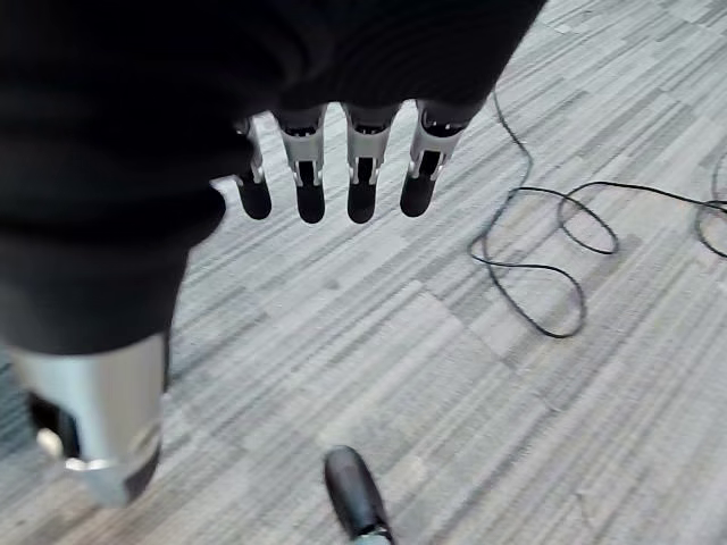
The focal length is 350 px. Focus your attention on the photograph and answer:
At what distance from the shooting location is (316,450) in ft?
1.895

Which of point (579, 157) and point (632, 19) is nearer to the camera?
point (579, 157)

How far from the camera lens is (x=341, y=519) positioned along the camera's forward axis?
1.589ft

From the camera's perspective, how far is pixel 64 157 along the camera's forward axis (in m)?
0.087

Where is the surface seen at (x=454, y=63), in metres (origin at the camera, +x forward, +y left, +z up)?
(0.080, -0.022, 0.052)

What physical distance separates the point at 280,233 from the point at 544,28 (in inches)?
40.22

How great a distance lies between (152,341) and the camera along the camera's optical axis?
0.157 metres

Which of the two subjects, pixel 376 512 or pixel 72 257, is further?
pixel 376 512

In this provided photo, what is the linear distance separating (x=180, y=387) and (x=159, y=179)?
0.595 metres

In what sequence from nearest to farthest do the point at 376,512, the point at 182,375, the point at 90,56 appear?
1. the point at 90,56
2. the point at 376,512
3. the point at 182,375

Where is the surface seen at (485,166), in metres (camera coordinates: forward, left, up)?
(0.852, -0.311, 0.303)

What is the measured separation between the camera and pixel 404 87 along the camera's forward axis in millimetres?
85

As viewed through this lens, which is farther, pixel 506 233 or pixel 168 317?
pixel 506 233

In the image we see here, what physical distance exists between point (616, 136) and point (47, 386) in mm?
1164

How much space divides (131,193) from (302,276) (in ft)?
2.038

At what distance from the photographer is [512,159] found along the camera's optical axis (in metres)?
0.860

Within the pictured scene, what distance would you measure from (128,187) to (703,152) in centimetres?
126.8

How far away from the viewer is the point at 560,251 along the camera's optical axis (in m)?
0.776

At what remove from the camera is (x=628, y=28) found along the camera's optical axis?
3.560 ft

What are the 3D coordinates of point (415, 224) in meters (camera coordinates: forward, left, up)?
(0.789, -0.133, 0.153)

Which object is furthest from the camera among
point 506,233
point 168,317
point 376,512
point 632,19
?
point 632,19

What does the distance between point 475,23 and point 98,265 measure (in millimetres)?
119

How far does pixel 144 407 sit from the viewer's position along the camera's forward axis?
0.184m
